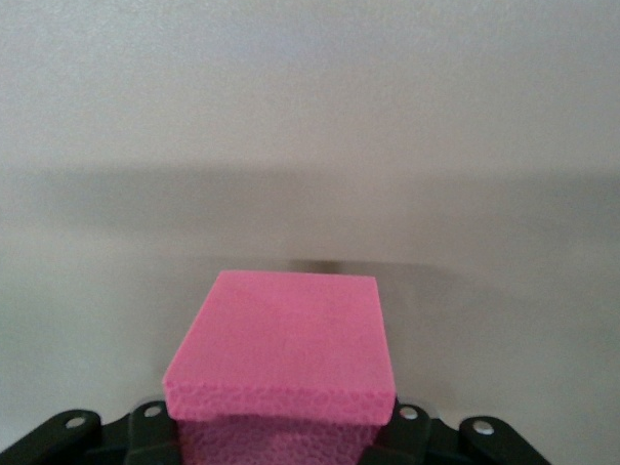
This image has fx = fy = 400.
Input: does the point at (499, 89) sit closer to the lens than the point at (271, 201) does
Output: Yes.
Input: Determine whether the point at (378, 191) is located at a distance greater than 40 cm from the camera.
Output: No.
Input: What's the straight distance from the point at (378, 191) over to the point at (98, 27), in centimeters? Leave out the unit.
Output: 13.6
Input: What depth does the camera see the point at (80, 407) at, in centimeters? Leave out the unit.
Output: 24.4
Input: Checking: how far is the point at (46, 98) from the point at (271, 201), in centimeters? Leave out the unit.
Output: 11.0
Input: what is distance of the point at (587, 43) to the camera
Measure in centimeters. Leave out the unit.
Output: 14.7
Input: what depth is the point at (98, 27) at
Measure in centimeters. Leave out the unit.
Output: 16.6
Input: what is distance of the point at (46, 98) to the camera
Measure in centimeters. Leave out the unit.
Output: 18.0
